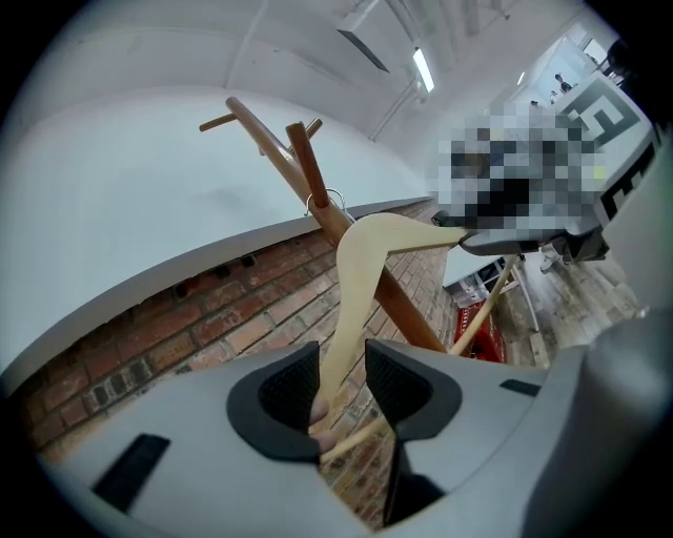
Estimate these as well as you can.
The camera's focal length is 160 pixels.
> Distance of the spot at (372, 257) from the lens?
5.6 inches
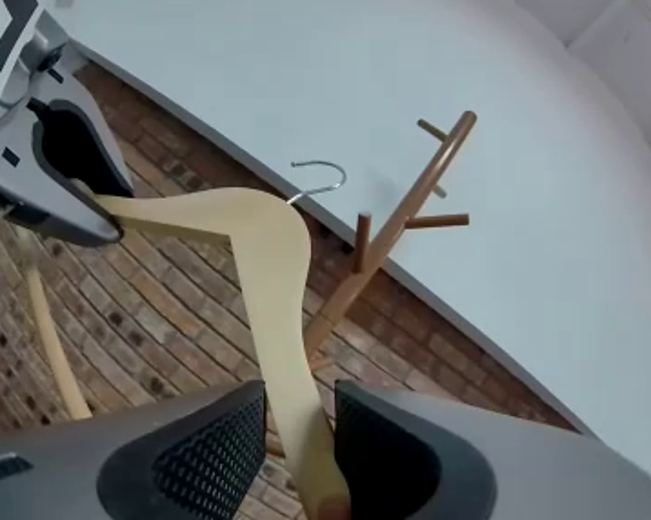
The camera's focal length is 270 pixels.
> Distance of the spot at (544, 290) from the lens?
25.8 inches
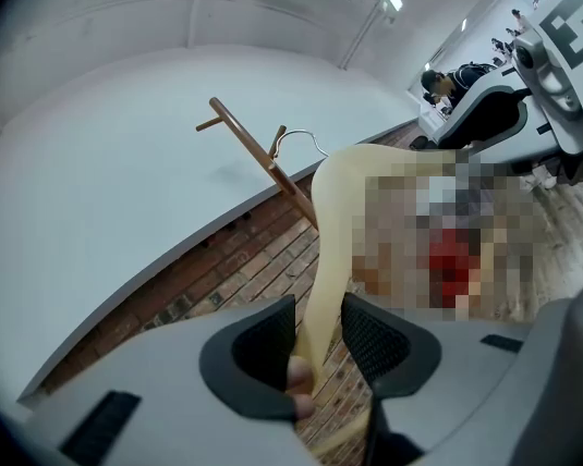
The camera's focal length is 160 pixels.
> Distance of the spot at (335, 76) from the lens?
54.1 inches
